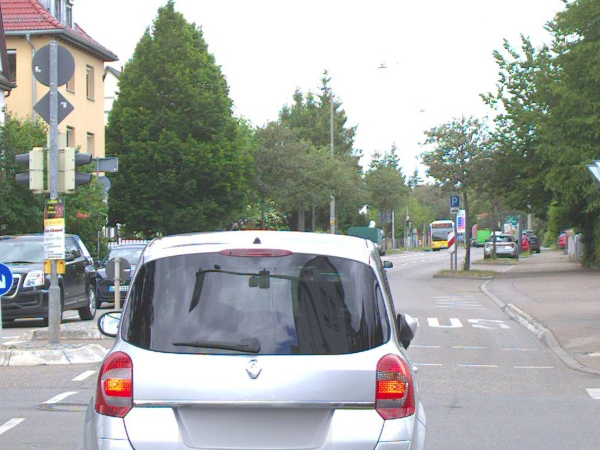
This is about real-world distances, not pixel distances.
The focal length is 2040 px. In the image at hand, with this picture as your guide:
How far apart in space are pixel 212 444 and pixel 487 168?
6305cm

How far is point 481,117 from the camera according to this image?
72977 millimetres

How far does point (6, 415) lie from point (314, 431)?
9.69 metres

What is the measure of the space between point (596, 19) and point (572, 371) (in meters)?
45.7

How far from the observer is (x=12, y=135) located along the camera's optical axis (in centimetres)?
6357

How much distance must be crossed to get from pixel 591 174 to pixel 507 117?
5683 millimetres

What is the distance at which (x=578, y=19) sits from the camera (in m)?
73.1

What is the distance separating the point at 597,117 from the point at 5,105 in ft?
66.1

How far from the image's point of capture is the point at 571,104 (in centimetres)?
7248

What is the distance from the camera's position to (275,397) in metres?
9.20

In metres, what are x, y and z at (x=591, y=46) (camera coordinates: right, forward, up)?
(10.91, 76.89, 6.63)

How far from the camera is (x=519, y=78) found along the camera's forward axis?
75541mm

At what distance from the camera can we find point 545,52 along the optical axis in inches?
2982

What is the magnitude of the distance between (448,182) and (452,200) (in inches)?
57.6

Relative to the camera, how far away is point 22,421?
17683 millimetres

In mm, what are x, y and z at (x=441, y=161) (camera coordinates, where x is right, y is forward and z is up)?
(5041, 72953, 2230)

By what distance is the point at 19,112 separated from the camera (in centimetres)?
7100

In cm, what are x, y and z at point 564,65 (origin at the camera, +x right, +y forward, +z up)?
(988, 7648, 590)
